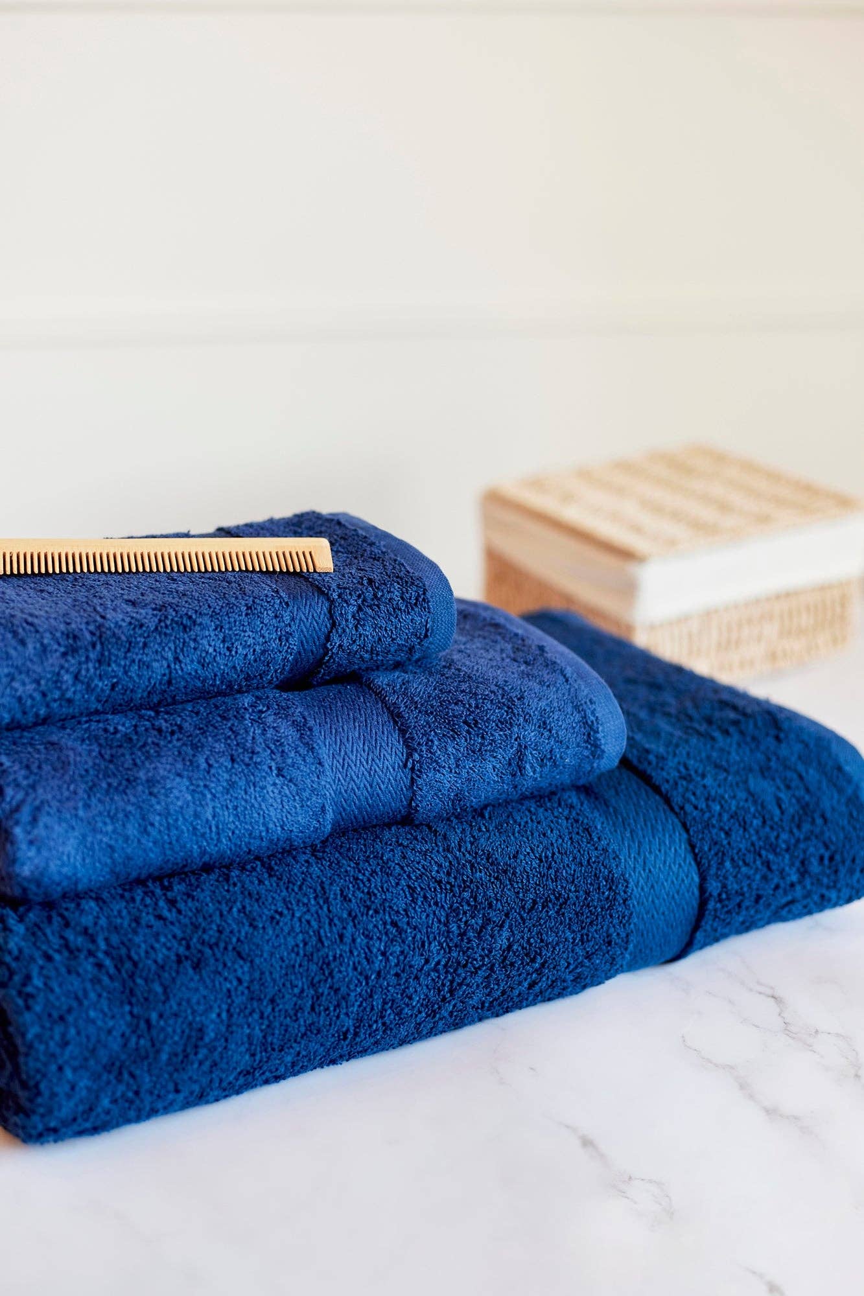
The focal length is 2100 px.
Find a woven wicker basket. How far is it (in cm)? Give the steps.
Location: (677, 527)
Edge pixels: (488, 507), (856, 597)
Size in the image = √((856 - 488)² + (597 - 507)²) = 379 px
Actual size ≈ 21.0 cm
Distance = focal length · actual size / size in the image = 2100 · 21.0 / 379 = 116.4 cm
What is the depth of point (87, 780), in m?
0.769
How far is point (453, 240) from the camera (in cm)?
133.8
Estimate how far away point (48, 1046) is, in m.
0.746
